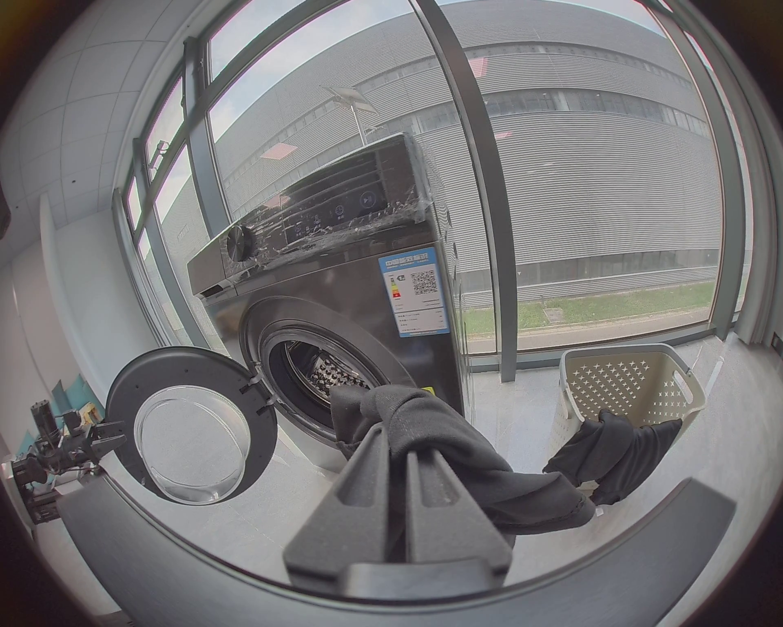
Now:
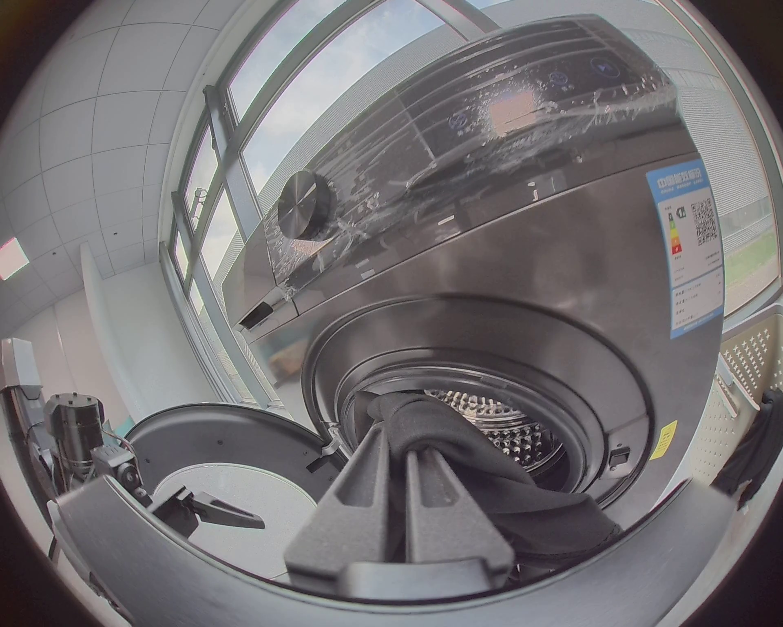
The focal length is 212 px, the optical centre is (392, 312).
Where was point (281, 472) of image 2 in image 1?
[223, 392]
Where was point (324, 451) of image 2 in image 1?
[252, 380]
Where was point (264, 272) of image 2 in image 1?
[217, 264]
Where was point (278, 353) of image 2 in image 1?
[222, 311]
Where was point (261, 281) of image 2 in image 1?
[215, 269]
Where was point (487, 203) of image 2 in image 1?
[309, 266]
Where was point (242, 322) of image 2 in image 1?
[202, 293]
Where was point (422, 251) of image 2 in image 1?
[288, 279]
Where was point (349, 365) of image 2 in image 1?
[266, 323]
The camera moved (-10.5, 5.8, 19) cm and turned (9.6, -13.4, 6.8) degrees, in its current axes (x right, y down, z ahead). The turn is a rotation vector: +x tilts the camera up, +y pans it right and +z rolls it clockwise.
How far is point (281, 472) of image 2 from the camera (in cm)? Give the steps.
Match in image 1: (223, 392)
Lens distortion: too large to triangulate
Depth by eye ≈ 25.0 cm
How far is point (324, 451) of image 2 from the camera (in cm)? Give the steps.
Match in image 1: (252, 380)
Lens distortion: too large to triangulate
Depth by eye ≈ 29.6 cm
